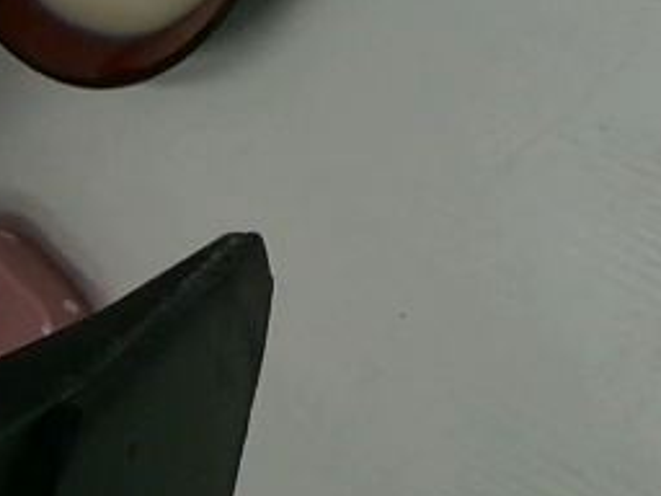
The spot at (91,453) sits 3.7 in from the camera.
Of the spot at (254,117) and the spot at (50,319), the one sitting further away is the spot at (50,319).
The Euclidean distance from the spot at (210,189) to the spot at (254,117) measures 1.4 in.
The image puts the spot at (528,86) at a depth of 10.2 in.
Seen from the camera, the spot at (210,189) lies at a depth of 13.9 in.
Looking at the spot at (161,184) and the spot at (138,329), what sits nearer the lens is the spot at (138,329).
